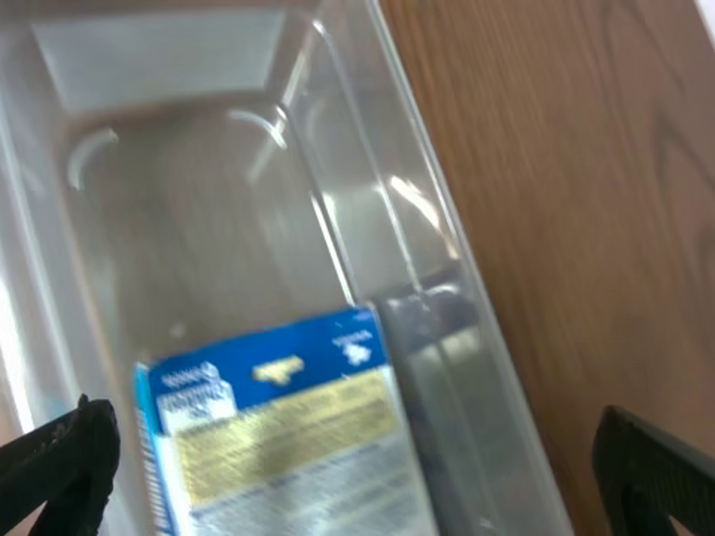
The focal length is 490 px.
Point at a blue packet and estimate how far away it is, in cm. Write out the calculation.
Pixel: (277, 439)
Edges: (147, 482), (405, 418)
Size in the image = sqrt((405 - 147)^2 + (482 - 418)^2) = 266 px
Physical size ≈ 10.6 cm
Distance = focal length * physical size / size in the image = 490 * 10.6 / 266 = 19.5 cm
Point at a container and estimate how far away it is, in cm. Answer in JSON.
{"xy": [195, 166], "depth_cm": 23.3}
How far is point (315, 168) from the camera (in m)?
0.25
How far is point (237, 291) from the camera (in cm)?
22.9
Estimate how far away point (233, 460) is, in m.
0.18
